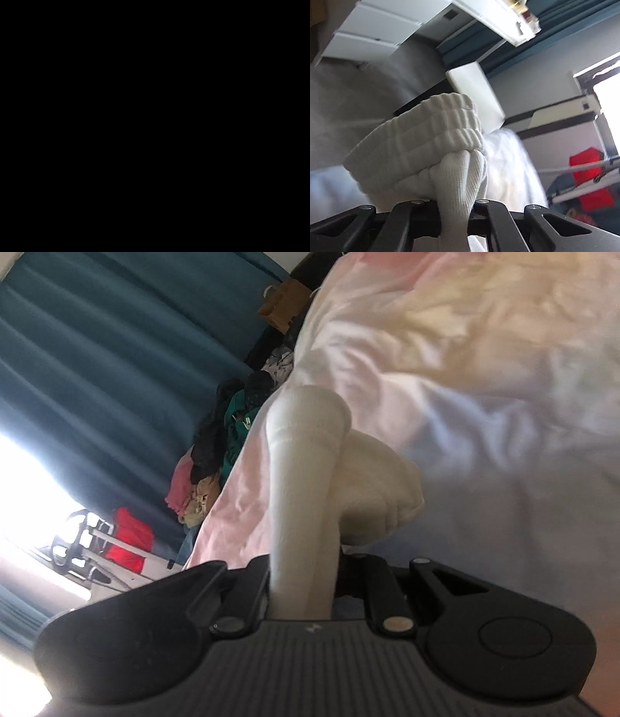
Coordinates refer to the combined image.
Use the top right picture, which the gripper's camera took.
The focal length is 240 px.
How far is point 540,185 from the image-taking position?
2.466 feet

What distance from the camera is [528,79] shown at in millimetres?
1978

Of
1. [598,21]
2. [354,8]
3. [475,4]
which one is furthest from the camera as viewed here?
[598,21]

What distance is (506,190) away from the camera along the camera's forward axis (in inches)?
21.88

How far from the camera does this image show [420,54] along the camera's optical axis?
1819 millimetres

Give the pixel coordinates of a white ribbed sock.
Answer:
(428, 141)

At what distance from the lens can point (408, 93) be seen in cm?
152.0

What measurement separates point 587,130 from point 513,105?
27.20 inches

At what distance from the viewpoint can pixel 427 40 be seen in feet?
6.465

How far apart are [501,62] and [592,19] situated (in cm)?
88.9

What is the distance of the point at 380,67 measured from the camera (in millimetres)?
1393

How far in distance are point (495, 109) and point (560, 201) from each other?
66.0 centimetres

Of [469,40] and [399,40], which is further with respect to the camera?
[469,40]

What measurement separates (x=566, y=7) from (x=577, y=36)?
0.273 meters

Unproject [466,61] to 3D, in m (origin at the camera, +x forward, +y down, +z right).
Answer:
(2.005, -0.565, 0.022)

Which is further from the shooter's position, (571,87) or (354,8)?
(571,87)

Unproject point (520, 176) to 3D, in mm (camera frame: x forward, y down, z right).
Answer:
(647, 142, 159)

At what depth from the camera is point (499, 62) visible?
1952 millimetres
